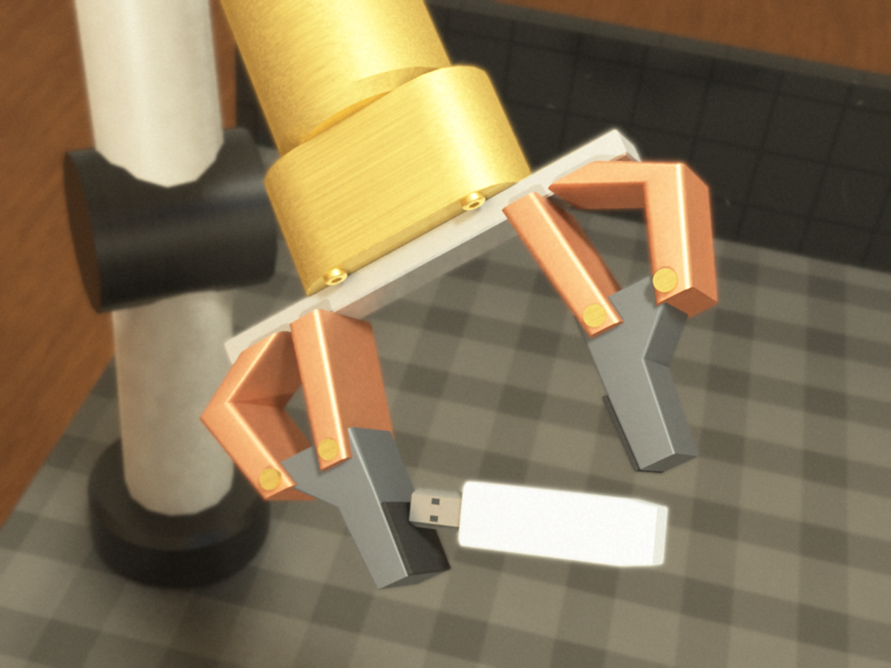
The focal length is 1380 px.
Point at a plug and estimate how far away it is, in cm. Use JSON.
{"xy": [546, 522], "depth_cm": 27.1}
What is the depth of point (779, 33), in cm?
256.8
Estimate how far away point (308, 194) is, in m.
0.290
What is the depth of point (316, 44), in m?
0.285
